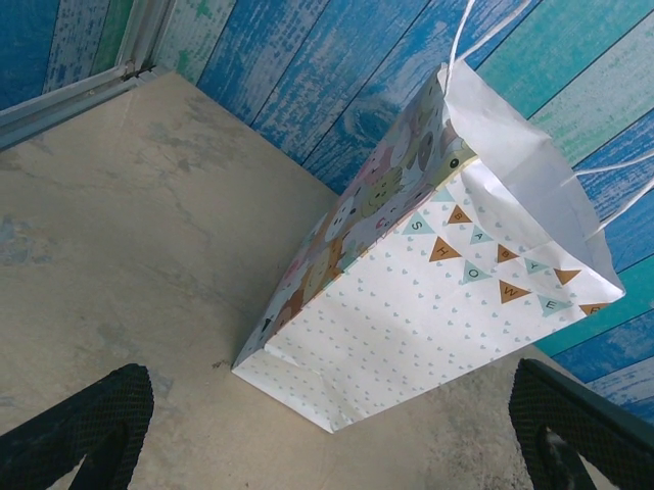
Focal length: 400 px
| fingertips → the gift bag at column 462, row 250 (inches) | 5.7 |
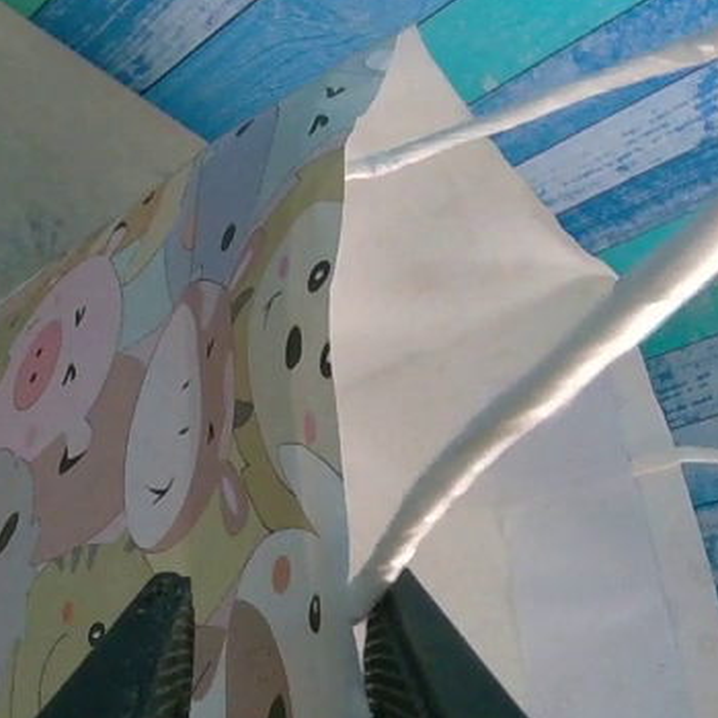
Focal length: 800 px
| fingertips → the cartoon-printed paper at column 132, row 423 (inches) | 3.0 |
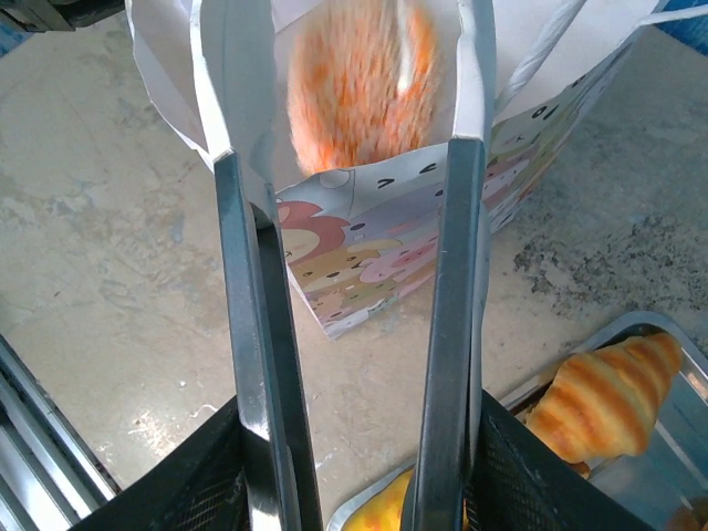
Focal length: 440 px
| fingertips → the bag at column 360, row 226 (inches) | 3.9 |
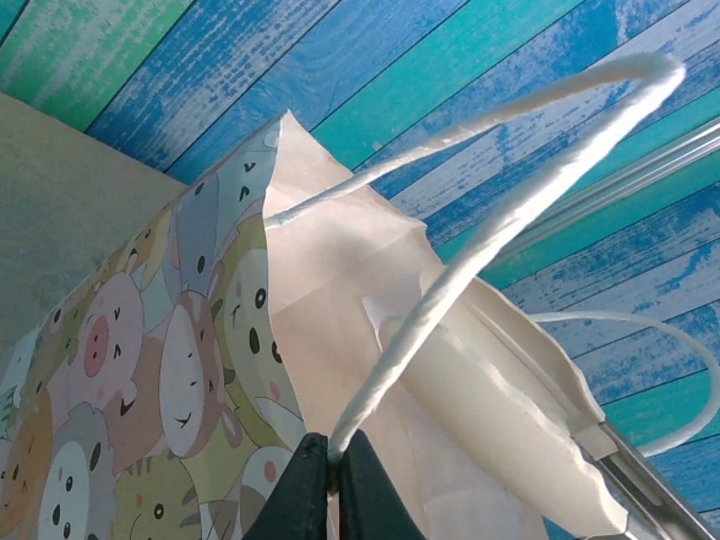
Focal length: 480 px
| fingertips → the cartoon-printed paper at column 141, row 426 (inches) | 3.8 |
